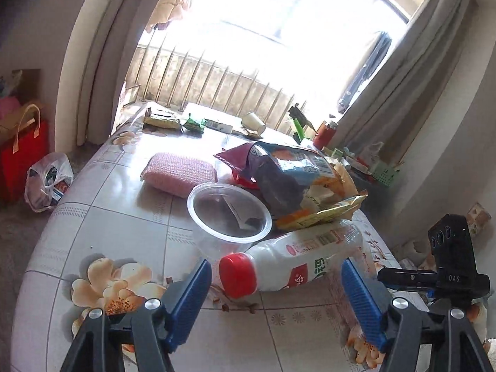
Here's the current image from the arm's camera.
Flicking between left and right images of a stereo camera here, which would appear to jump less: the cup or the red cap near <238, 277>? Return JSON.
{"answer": "the cup"}

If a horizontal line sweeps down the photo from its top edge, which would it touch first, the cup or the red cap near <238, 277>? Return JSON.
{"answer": "the cup"}

